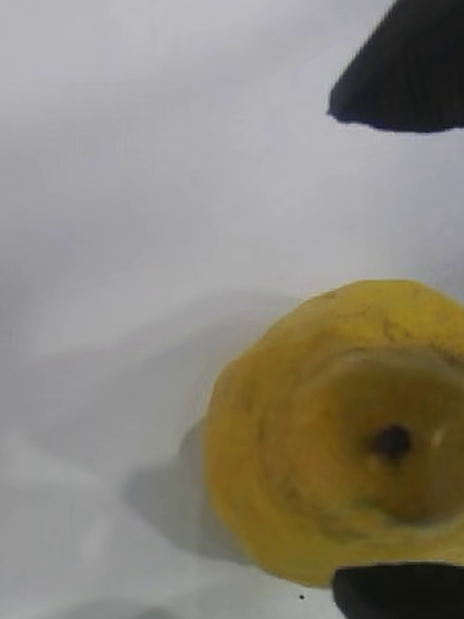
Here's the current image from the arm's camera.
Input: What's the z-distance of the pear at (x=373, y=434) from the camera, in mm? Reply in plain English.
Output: 118 mm or so.
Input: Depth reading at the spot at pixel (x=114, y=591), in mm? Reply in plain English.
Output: Maybe 182 mm.
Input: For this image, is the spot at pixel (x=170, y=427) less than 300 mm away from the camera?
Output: yes
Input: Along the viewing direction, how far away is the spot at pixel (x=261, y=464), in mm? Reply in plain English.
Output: Approximately 145 mm.
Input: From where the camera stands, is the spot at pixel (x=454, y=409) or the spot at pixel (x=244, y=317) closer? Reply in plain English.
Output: Looks like the spot at pixel (x=454, y=409).
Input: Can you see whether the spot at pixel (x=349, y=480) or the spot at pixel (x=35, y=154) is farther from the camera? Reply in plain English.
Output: The farther one is the spot at pixel (x=35, y=154).
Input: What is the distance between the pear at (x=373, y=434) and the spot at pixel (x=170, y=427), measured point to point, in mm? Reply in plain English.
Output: Best guess: 88 mm.
